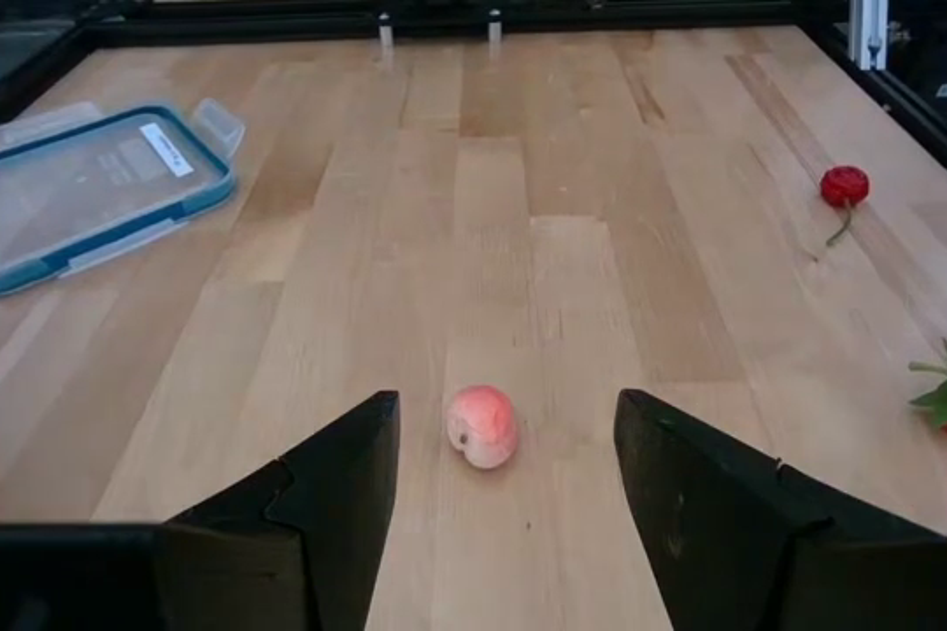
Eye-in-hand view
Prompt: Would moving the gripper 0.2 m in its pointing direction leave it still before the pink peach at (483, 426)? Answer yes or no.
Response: no

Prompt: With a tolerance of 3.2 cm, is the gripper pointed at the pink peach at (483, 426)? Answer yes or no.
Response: no

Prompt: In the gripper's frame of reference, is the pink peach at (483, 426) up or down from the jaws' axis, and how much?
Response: 0.060 m down

